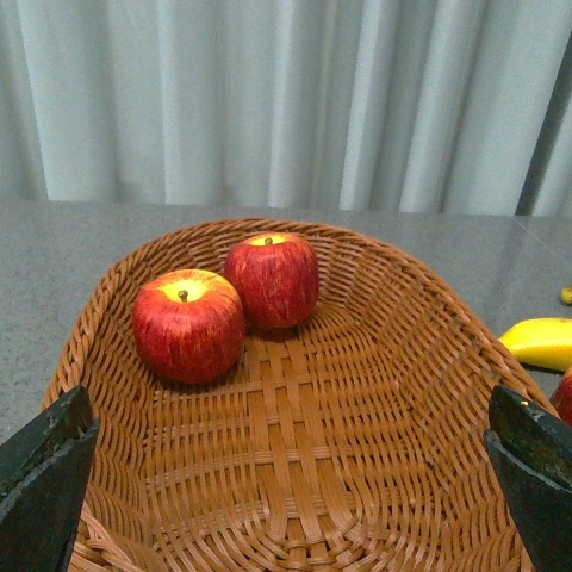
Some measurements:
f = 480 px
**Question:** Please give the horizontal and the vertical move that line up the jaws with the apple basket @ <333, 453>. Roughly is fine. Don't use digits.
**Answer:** Right by four centimetres; down by fourteen centimetres.

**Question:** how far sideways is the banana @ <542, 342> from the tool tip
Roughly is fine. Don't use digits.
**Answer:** Right by twenty-one centimetres.

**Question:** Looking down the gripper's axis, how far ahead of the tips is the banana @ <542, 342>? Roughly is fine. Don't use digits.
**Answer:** Twenty centimetres.

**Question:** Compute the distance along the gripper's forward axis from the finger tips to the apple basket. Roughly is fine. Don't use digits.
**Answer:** Eleven centimetres.

